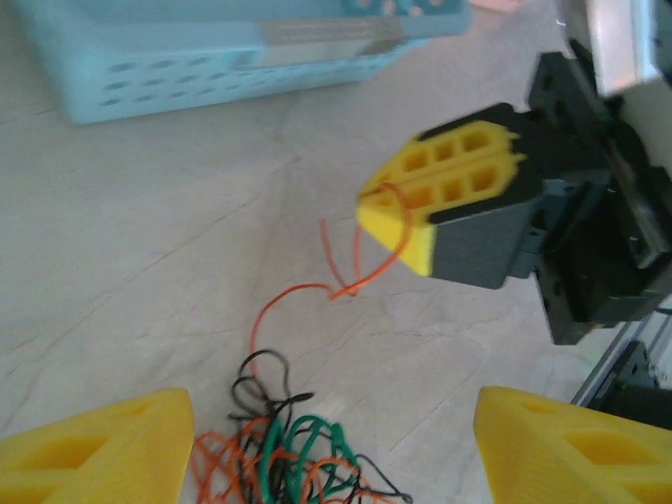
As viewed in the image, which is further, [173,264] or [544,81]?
[173,264]

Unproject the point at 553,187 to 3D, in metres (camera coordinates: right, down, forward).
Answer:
(0.075, -0.022, 0.136)

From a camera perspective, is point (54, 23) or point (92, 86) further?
point (92, 86)

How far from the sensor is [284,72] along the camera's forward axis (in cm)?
20.9

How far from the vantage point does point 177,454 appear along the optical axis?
85 mm

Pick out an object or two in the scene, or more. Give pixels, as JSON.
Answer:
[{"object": "orange cable", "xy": [312, 286]}]

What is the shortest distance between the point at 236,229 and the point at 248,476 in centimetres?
12.1

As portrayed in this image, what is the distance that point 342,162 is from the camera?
0.876 feet

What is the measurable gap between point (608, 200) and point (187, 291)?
179 mm

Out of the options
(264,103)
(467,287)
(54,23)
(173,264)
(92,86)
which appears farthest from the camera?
(467,287)

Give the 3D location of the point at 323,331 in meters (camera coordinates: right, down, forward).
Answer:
(-0.004, 0.045, 0.238)

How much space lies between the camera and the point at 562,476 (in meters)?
0.060

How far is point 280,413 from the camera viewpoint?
214 mm

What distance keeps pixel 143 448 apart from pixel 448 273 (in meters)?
0.129

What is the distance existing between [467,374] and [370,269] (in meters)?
0.114

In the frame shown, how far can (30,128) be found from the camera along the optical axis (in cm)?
17.4

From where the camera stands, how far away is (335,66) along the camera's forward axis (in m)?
0.228

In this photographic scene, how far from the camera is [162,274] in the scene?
194 millimetres
